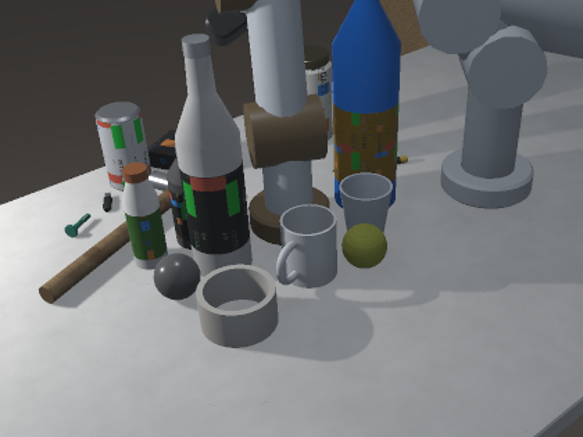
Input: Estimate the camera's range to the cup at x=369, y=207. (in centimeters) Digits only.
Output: 93.2
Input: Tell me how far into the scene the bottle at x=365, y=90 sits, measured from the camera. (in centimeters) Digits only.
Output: 93.1
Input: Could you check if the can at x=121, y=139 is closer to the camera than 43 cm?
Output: no
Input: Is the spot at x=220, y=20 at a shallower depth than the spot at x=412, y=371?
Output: no
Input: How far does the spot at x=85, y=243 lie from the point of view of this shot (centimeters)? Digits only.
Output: 100.7
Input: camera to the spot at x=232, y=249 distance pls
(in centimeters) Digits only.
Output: 90.4
